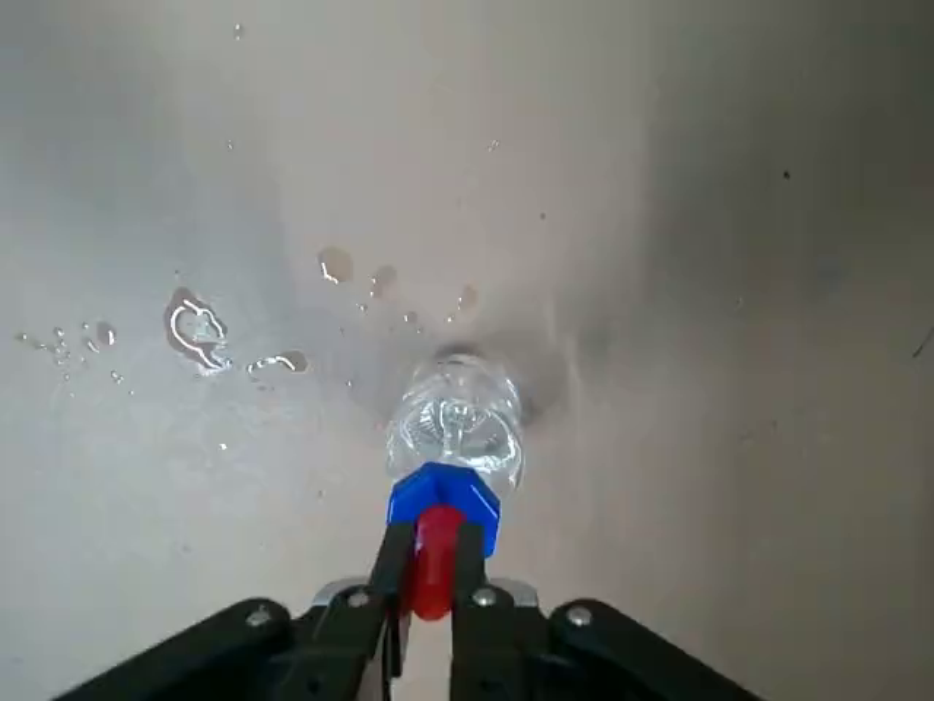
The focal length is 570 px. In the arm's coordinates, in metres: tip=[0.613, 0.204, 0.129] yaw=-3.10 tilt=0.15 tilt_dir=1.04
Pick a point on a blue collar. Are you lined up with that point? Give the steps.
Blue collar: at (441, 501)
Spot straight below the gripper: (437, 551)
Error right in the picture ≈ -0.001 m
Error up in the picture ≈ 0.006 m
Picture right, in the arm's axes = (cos(yaw), sin(yaw)) = (cos(-3.10), sin(-3.10)) = (-0.999, -0.042)
Picture up, in the arm's axes = (-sin(yaw), cos(yaw)) = (0.042, -0.999)
Move = error right × picture right + error up × picture up = -0.001 × (-0.999, -0.042) + 0.006 × (0.042, -0.999) = (0.001, -0.006) m
Goal = tip + move = (0.613, 0.204) + (0.001, -0.006) = (0.614, 0.198) m
Distance to move = √(0.001² + (-0.006)²) = 0.006 m
Lined up (within 0.02 m)? 0.006 < 0.02, so yes
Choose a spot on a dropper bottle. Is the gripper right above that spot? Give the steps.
Dropper bottle: at (456, 424)
Spot straight below the gripper: (437, 551)
Error right in the picture ≈ -0.001 m
Error up in the picture ≈ 0.012 m
Picture right, in the arm's axes = (cos(yaw), sin(yaw)) = (cos(-3.10), sin(-3.10)) = (-0.999, -0.042)
Picture up, in the arm's axes = (-sin(yaw), cos(yaw)) = (0.042, -0.999)
Move = error right × picture right + error up × picture up = -0.001 × (-0.999, -0.042) + 0.012 × (0.042, -0.999) = (0.002, -0.012) m
Goal = tip + move = (0.613, 0.204) + (0.002, -0.012) = (0.615, 0.192) m
Distance to move = √(0.002² + (-0.012)²) = 0.012 m
Lined up (within 0.02 m)? 0.012 < 0.02, so yes
